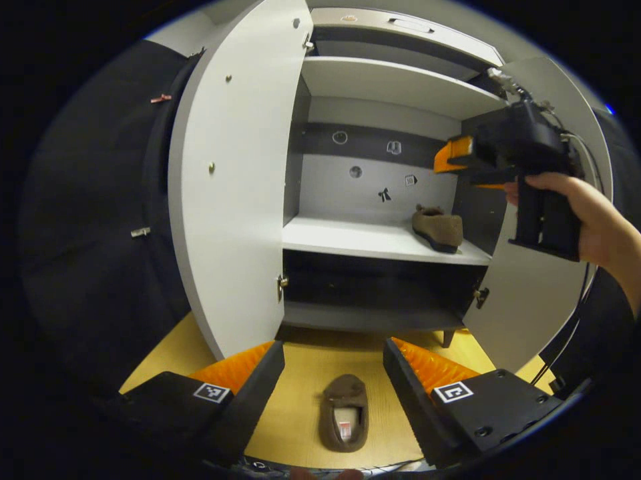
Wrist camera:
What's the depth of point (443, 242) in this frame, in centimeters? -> 38.6 centimeters
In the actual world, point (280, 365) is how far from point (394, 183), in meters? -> 0.616 meters
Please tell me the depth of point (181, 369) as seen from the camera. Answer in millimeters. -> 344 millimeters
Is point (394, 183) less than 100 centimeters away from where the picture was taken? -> Yep
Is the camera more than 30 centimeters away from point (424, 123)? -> Yep
